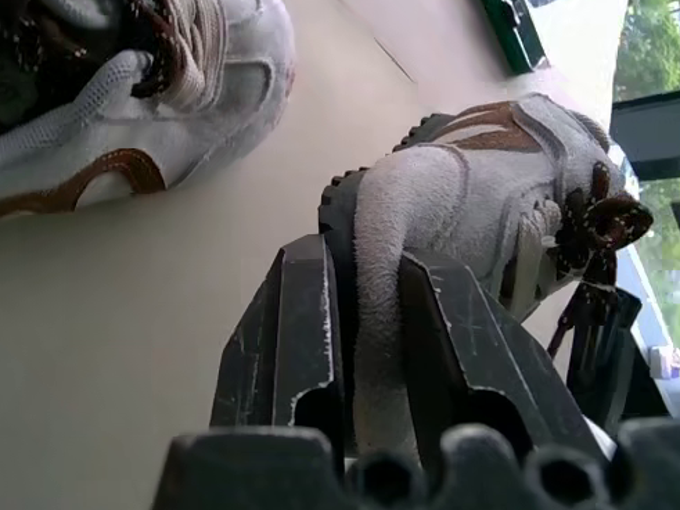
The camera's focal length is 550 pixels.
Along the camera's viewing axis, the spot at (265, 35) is 197 mm out.
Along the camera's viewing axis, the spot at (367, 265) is 97 mm out.
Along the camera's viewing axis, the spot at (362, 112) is 293 mm out.
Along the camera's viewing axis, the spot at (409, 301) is 90 mm out.
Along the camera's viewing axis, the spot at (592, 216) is 149 mm out.
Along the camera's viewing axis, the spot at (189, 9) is 156 mm out.
